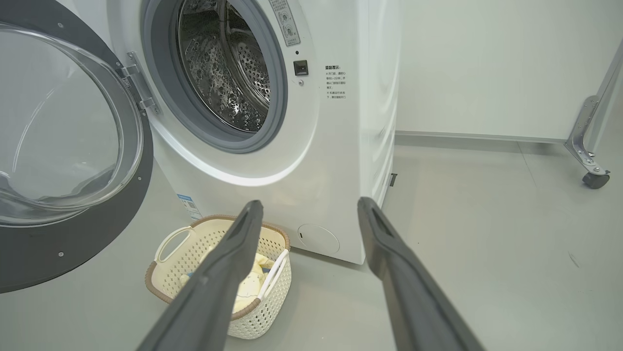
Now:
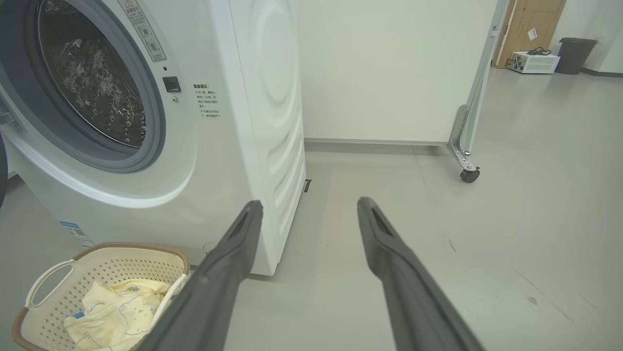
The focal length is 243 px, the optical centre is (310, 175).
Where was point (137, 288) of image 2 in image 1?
hidden
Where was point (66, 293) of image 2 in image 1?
[183, 254]
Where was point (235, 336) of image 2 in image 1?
[327, 318]
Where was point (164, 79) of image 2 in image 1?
[295, 63]
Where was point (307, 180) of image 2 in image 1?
[393, 174]
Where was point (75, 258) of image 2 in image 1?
[192, 225]
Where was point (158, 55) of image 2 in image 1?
[293, 40]
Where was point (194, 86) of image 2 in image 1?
[326, 67]
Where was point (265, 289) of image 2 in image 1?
[354, 278]
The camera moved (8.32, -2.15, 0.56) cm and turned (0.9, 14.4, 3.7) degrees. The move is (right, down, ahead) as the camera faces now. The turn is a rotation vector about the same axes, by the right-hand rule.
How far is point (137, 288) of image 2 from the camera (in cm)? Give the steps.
Match in image 1: hidden, so can't triangulate
Depth by eye ≈ 48.4 cm
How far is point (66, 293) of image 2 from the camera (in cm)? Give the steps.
Match in image 1: (183, 254)
Lens distortion: too large to triangulate
Depth by eye ≈ 48.4 cm
